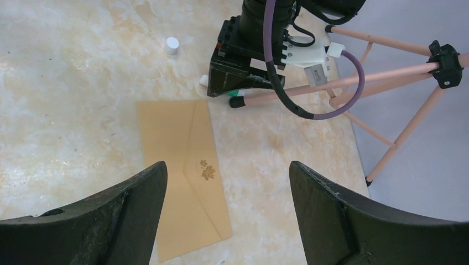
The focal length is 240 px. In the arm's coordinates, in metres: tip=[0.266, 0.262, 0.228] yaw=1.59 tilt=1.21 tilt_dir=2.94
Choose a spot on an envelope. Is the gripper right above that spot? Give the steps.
Envelope: at (175, 122)
Going straight down, the gripper lands at: (149, 185)
Error right in the image ≈ 0.027 m
Error up in the image ≈ 0.094 m
Image right, in the arm's axes = (cos(yaw), sin(yaw)) = (cos(1.59), sin(1.59)) = (-0.019, 1.000)
Image up, in the arm's axes = (-sin(yaw), cos(yaw)) = (-1.000, -0.019)
Move = error right × image right + error up × image up = 0.027 × (-0.019, 1.000) + 0.094 × (-1.000, -0.019) = (-0.095, 0.025) m
New position = tip + move = (0.266, 0.262) + (-0.095, 0.025) = (0.171, 0.287) m
Length of the move = √((-0.095)² + 0.025²) = 0.098 m
Lined up (within 0.02 m)? 0.098 ≥ 0.02, so no
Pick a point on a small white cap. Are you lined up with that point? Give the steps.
Small white cap: at (171, 45)
Going straight down, the gripper lands at: (149, 185)
Error right in the image ≈ 0.006 m
Error up in the image ≈ 0.209 m
Image right, in the arm's axes = (cos(yaw), sin(yaw)) = (cos(1.59), sin(1.59)) = (-0.019, 1.000)
Image up, in the arm's axes = (-sin(yaw), cos(yaw)) = (-1.000, -0.019)
Move = error right × image right + error up × image up = 0.006 × (-0.019, 1.000) + 0.209 × (-1.000, -0.019) = (-0.209, 0.002) m
New position = tip + move = (0.266, 0.262) + (-0.209, 0.002) = (0.057, 0.264) m
Length of the move = √((-0.209)² + 0.002²) = 0.209 m
Lined up (within 0.02 m)? 0.209 ≥ 0.02, so no
